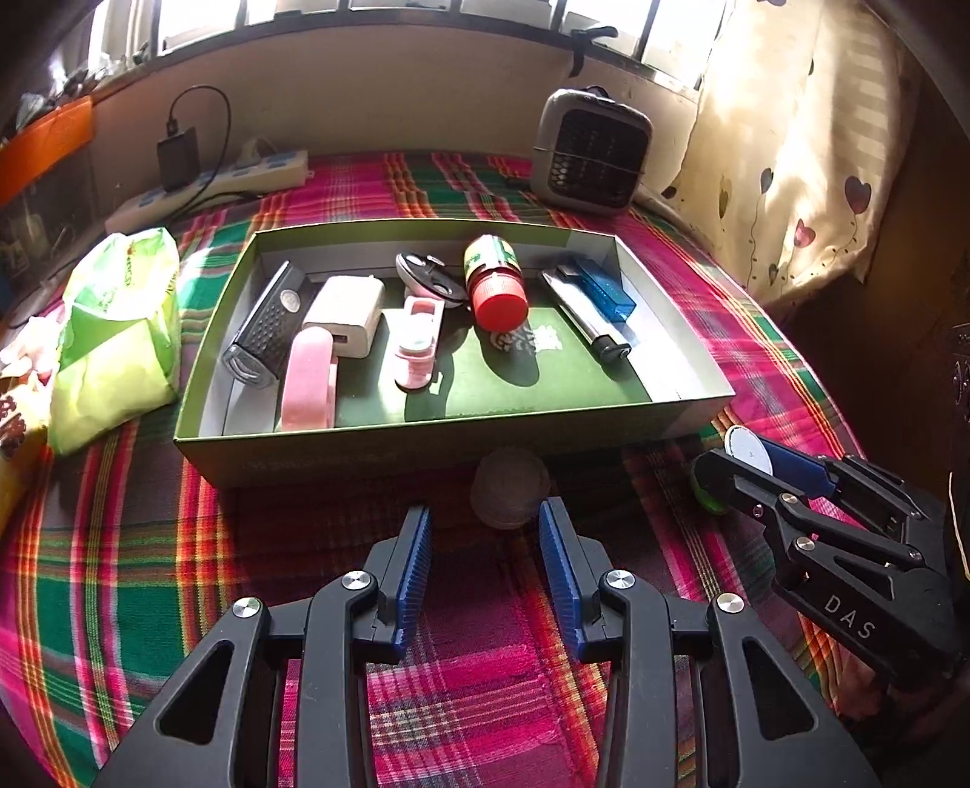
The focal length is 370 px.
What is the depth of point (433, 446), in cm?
12.6
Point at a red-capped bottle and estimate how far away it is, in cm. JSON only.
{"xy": [493, 274], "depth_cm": 18.3}
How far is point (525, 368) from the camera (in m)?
0.186
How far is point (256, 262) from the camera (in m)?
0.178
